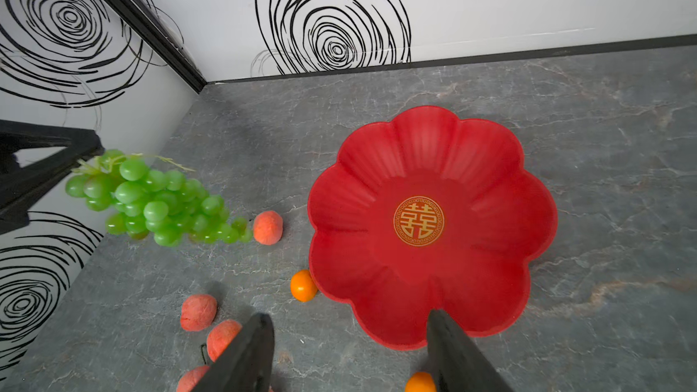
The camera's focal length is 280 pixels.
(1) A speaker who always confuses left and right asks for 'the right one' of the green grapes at column 161, row 203 and the peach in this picture. Which do they actually want, the peach or the green grapes at column 161, row 203?
a: the peach b: the green grapes
Solution: b
(2) Suppose a sound pulse were emitted from the camera. Which would it hit sooner, the peach or the green grapes at column 161, row 203?
a: the peach b: the green grapes
Solution: b
(3) If a vertical crop line were drawn between the green grapes at column 161, row 203 and the peach, which side, right or left, should you keep to retain the green grapes at column 161, row 203?
a: left b: right
Solution: a
